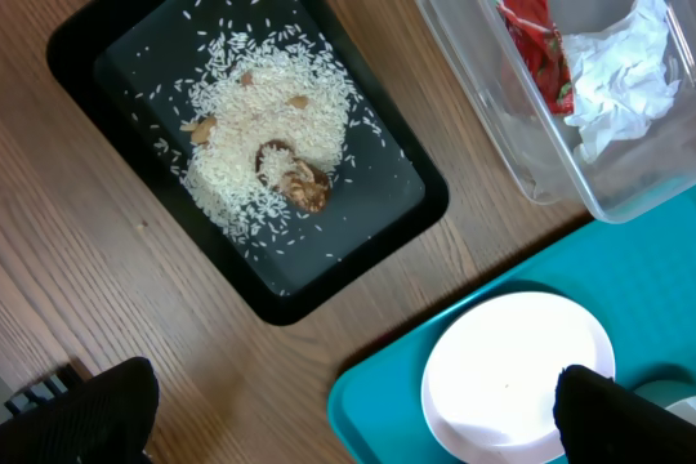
Question: Distance from the jaw tips to the black tray at (112, 77) along the approach axis? Answer in cm.
Answer: About 27.4cm.

Question: Move the jaws to point at the black tray at (112, 77): how far each way? Answer in cm.
Answer: The offset is 19.3cm left and 3.9cm up.

